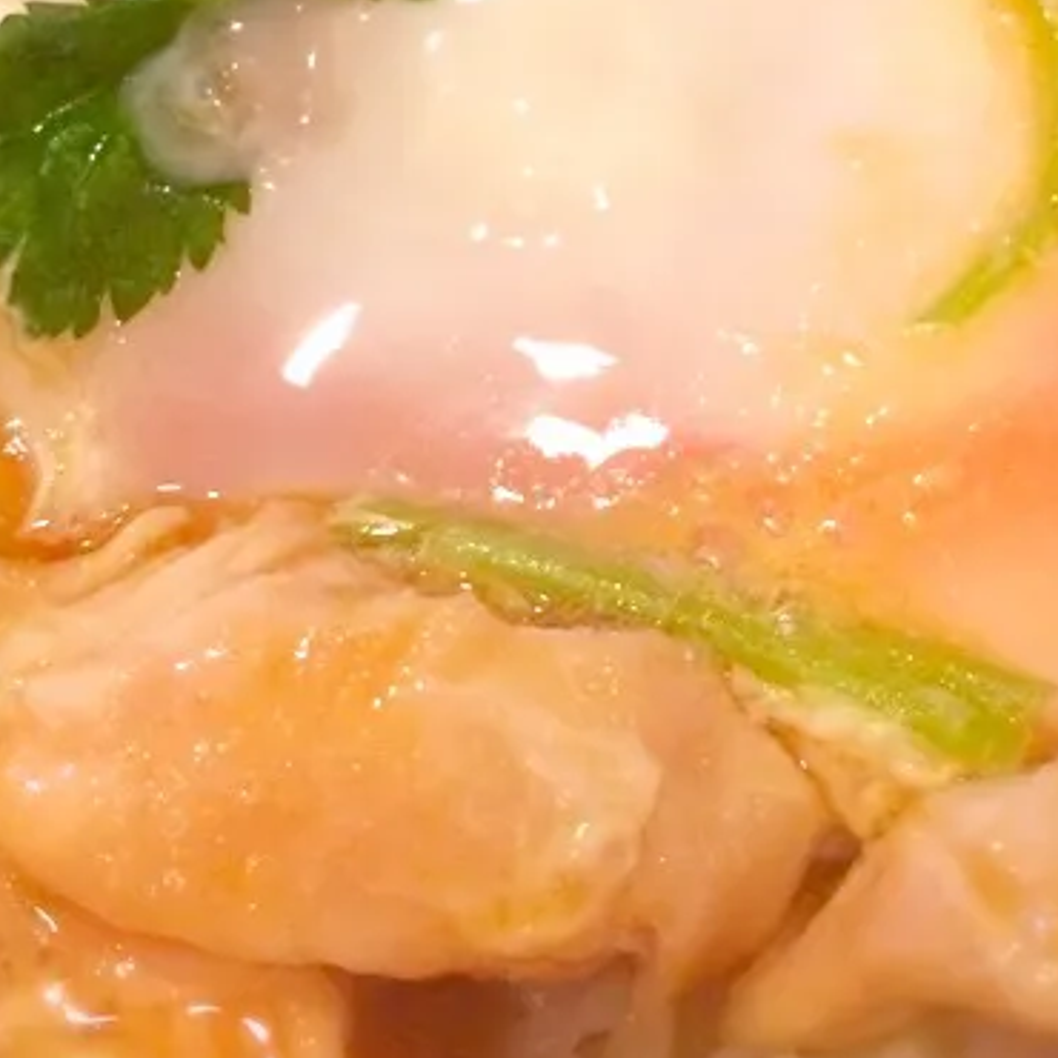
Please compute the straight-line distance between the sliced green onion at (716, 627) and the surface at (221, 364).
The direct distance between the sliced green onion at (716, 627) and the surface at (221, 364) works out to 1.2 in.

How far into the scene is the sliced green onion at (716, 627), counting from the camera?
Looking through the camera, the sliced green onion at (716, 627) is about 8.4 in away.

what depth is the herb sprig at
The herb sprig is at a depth of 8.5 in.

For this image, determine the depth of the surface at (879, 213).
The surface at (879, 213) lies at roughly 8.8 in from the camera.

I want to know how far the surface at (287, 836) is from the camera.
Seen from the camera, the surface at (287, 836) lies at a depth of 7.8 in.

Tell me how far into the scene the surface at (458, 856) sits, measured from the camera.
In camera coordinates, the surface at (458, 856) has a depth of 7.8 in.

